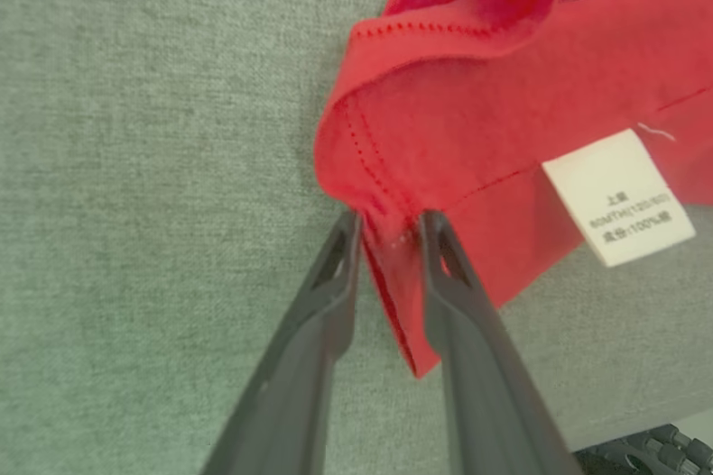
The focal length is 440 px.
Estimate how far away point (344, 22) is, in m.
0.118
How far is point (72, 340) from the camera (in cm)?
9.5
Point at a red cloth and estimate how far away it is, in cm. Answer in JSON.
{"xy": [597, 11], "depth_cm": 10.9}
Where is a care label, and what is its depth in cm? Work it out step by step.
Location: (622, 205)
Endpoints: (577, 223), (661, 175)
Apparent span = sqrt((661 - 577)**2 + (223 - 175)**2) = 97 px
Real span ~ 2.5 cm
Depth = focal length * real span / apparent span = 440 * 2.5 / 97 = 11.3 cm
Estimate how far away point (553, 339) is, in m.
0.150
